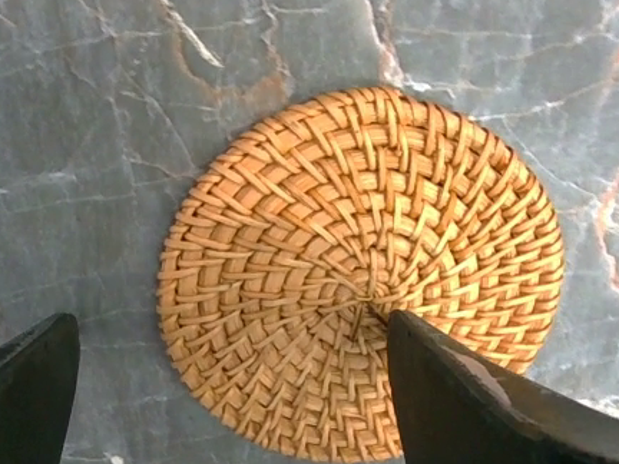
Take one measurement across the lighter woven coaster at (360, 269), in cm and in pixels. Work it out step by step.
True size ≈ 9.7 cm
Edges: (186, 385), (520, 160)
Size in the image = √((520 − 186)² + (385 − 160)²) = 403 px
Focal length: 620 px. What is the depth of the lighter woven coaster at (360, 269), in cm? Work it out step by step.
Distance from the camera = focal length × true size / size in the image = 620 × 9.7 / 403 = 14.9 cm
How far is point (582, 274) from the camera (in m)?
0.16
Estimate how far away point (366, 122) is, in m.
0.14
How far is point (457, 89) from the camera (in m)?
0.14
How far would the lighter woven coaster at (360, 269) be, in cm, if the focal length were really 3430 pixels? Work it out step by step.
Distance from the camera = focal length × true size / size in the image = 3430 × 9.7 / 403 = 82.6 cm
